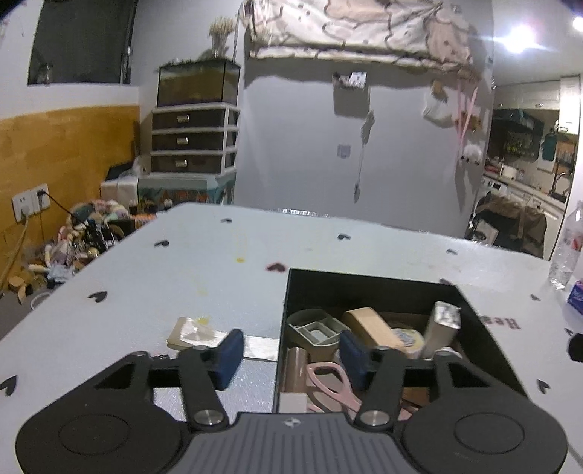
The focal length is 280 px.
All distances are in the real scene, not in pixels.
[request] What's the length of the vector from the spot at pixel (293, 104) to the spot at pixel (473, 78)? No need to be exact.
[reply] About 80 centimetres.
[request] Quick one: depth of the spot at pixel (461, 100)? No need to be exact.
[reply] About 94 centimetres.
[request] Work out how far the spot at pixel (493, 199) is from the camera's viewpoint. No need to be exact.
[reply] About 100 centimetres.
